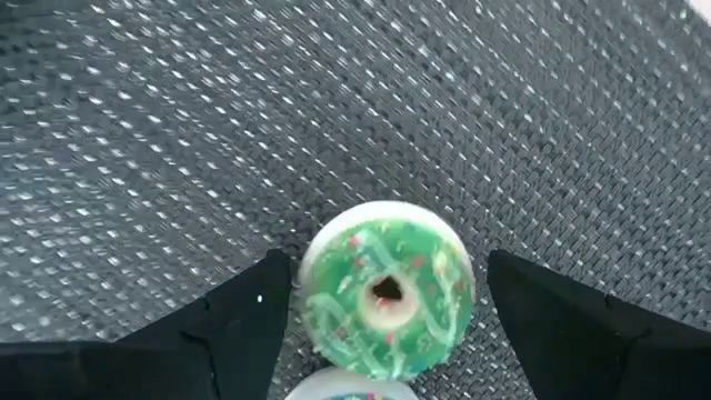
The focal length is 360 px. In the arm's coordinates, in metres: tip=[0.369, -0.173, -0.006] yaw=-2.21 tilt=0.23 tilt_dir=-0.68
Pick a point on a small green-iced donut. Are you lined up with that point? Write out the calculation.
Small green-iced donut: pixel (388, 293)
Spot straight below the gripper: (390, 264)
Offset right in the picture ≈ -0.003 m
Offset up in the picture ≈ -0.003 m
Picture right, in the arm's axes = (cos(yaw), sin(yaw)) = (cos(-2.21), sin(-2.21)) = (-0.597, -0.803)
Picture up, in the arm's axes = (-sin(yaw), cos(yaw)) = (0.803, -0.597)
Move = offset right · picture right + offset up · picture up = -0.003 · (-0.597, -0.803) + (-0.003) · (0.803, -0.597) = (-0.001, 0.004) m
Goal = tip + move = (0.369, -0.173) + (-0.001, 0.004) = (0.368, -0.169) m
Length of the move = √((-0.001)² + 0.004²) = 0.004 m
Lined up (within 0.02 m)? 0.004 < 0.02, so yes
